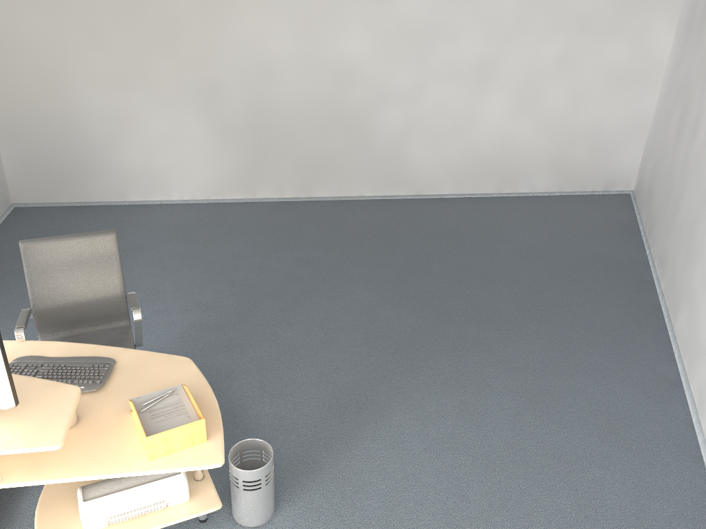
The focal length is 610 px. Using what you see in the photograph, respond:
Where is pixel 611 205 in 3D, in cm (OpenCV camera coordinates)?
(296, -68, 701)

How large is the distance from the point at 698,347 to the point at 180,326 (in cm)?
354

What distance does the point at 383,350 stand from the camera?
14.1ft

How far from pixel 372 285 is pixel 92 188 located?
3262mm

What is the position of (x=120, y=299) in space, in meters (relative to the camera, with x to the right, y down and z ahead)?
(-1.31, 0.20, 3.44)

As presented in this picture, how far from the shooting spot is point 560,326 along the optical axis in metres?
4.66

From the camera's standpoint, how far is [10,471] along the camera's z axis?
2244mm

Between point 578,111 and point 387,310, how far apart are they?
3.70 metres

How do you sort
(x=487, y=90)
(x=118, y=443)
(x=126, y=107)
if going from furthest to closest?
(x=487, y=90), (x=126, y=107), (x=118, y=443)

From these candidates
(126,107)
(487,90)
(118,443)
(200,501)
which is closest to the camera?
(118,443)

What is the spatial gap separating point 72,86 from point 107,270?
130 inches

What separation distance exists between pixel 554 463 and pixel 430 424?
72cm

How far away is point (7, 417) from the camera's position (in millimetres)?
2272

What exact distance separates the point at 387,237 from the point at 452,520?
3.32m

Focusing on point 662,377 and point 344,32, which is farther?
point 344,32

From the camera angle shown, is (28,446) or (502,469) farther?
(502,469)

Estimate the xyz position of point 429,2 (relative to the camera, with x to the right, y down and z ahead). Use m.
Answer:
(0.75, -2.59, 6.03)

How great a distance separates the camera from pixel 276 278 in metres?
5.14

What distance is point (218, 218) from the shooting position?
20.4ft

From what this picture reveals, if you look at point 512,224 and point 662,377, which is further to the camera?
point 512,224

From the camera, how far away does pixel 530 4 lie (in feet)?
20.4

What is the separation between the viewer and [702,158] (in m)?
4.70

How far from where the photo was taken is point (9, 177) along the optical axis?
614 centimetres
